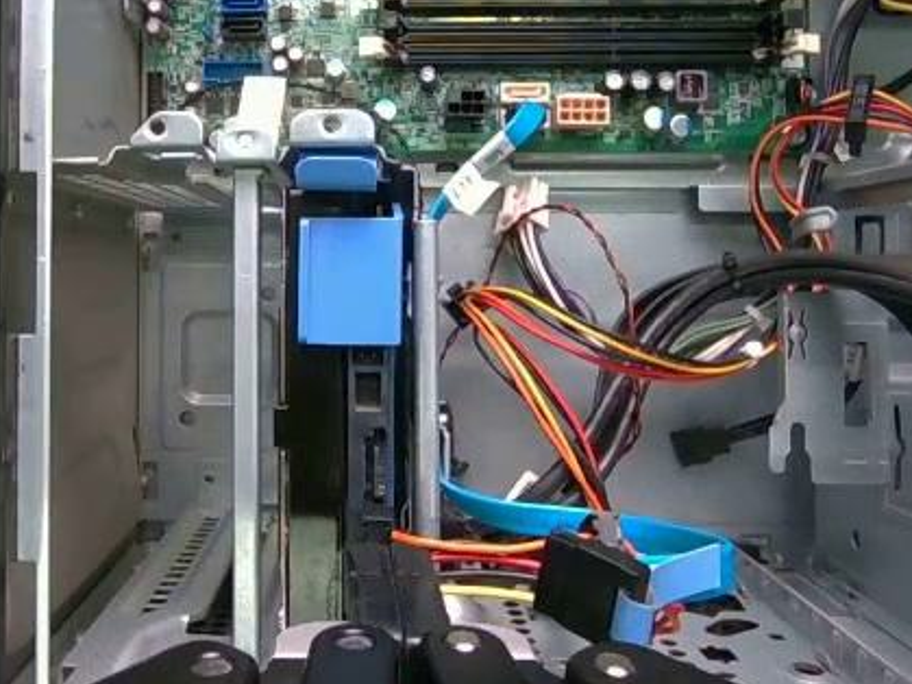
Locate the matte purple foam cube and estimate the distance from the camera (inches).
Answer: I don't see any matte purple foam cube in this image.
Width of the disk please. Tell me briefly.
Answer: 0.9 inches, roughly.
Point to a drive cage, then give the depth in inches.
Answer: (216, 369), 13.1 inches
